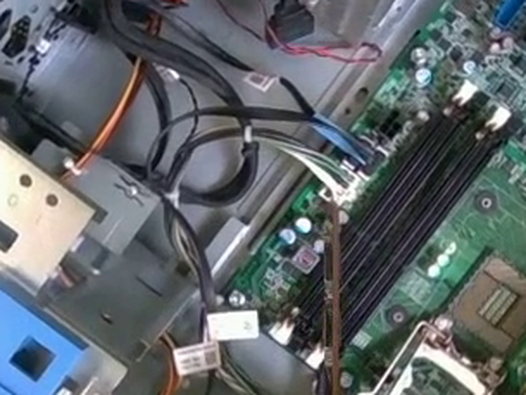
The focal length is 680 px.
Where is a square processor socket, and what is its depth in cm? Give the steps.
Position in the image: (499, 304)
Endpoints: (476, 335), (522, 275)
Size in pixels = sqrt((522 - 476)^2 + (335 - 275)^2) = 76 px
Physical size ≈ 4.0 cm
Distance from the camera = focal length * physical size / size in pixels = 680 * 4.0 / 76 = 35.8 cm
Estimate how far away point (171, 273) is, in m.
0.346
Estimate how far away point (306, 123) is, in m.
0.334
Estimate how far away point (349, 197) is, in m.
0.344
